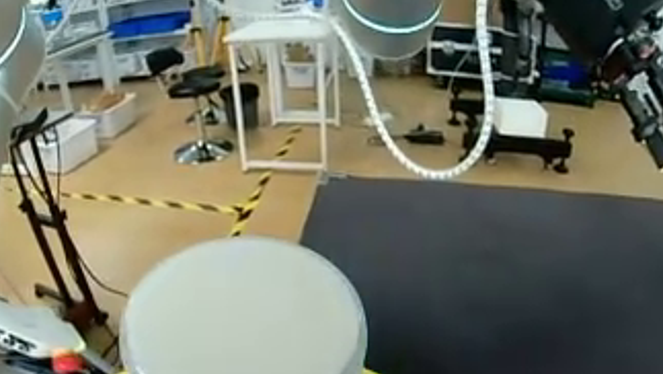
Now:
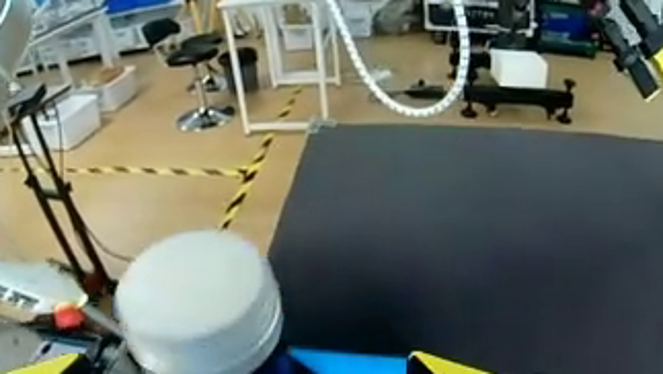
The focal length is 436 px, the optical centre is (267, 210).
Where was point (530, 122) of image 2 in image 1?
[531, 174]
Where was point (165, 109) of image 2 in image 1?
[163, 140]
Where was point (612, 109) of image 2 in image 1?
[609, 160]
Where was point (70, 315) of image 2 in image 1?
[69, 360]
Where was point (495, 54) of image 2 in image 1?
[497, 101]
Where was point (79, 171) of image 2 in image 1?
[72, 196]
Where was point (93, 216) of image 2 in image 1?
[86, 245]
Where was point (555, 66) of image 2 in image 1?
[554, 115]
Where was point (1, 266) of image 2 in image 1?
out of view
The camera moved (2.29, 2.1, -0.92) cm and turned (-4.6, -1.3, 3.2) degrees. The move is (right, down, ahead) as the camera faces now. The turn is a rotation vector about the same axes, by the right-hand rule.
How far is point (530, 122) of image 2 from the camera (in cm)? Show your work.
Match in image 1: (531, 174)
Lens distortion: too large to triangulate
Depth ≈ 206.6 cm
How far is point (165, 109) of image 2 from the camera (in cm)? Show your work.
Match in image 1: (163, 140)
Lens distortion: small
Without the rotation = (163, 140) rotated by (4.6, 1.3, -3.2) degrees = (167, 110)
Disparity in x = 167 - 165 = 2 px, too small to triangulate
Depth ≈ 278.4 cm
